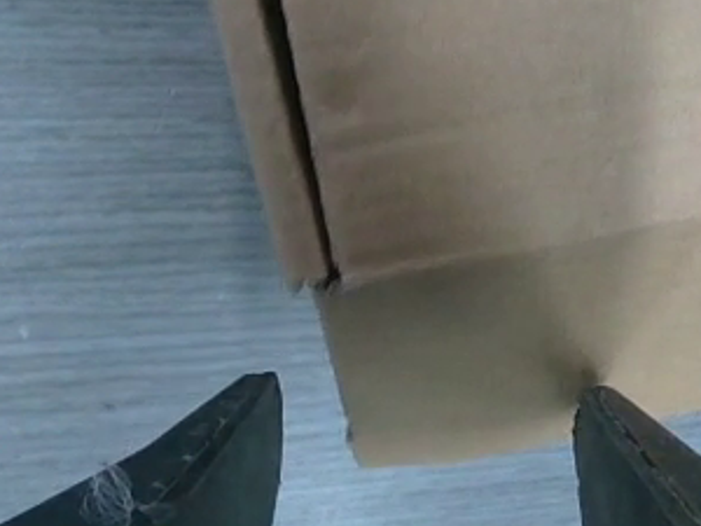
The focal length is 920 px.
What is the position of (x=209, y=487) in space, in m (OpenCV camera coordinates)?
(-0.016, 0.025, 0.103)

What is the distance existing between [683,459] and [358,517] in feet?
0.391

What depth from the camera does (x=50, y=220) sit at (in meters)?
0.174

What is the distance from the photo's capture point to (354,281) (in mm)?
121

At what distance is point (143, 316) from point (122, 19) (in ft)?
0.186

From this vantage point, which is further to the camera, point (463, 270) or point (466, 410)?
point (466, 410)

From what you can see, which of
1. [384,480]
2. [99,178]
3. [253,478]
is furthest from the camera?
[384,480]

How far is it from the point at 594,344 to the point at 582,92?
0.044 m

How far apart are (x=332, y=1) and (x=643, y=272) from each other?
0.058 metres

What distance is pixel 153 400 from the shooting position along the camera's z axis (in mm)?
192

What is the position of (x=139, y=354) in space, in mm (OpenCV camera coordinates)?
(-42, 18, 187)

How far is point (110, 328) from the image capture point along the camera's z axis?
0.603 feet

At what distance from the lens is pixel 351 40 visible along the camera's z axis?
0.342ft

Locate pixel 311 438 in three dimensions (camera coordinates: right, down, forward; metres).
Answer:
(-0.008, 0.038, 0.200)

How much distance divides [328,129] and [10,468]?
12.3 cm

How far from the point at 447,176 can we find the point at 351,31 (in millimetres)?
22

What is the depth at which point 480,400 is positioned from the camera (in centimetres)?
14.5

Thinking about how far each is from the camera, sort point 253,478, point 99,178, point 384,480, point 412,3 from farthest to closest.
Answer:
point 384,480 → point 99,178 → point 253,478 → point 412,3

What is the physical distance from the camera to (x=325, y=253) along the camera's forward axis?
0.121 m

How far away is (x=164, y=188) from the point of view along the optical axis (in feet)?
0.572

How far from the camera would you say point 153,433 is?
0.195m

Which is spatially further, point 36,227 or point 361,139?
point 36,227

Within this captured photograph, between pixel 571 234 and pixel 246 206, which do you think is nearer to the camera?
pixel 571 234
